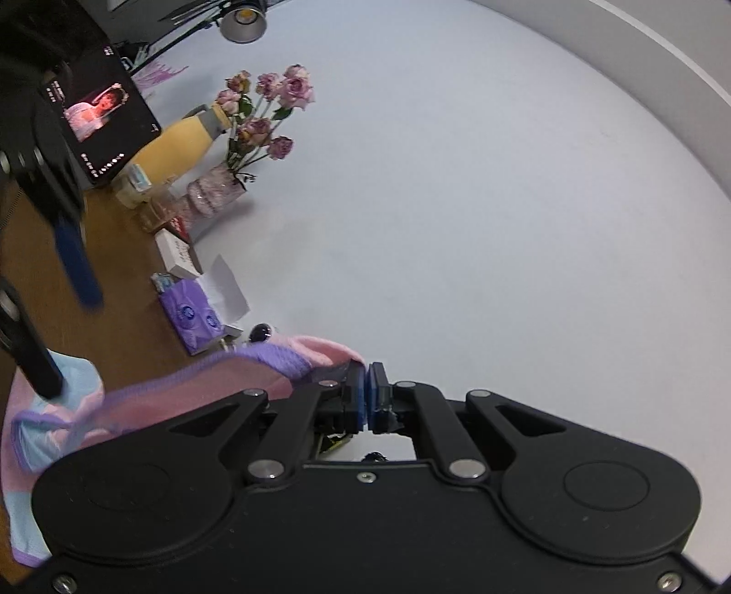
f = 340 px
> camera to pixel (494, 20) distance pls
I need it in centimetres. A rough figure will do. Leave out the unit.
118
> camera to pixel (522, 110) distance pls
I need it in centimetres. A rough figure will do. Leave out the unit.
96
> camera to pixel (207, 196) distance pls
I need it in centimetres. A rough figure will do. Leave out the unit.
88
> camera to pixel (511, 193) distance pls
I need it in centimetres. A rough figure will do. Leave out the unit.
87
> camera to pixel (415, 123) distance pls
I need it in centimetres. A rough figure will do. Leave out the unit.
102
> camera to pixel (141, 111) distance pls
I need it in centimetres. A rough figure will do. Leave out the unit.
53
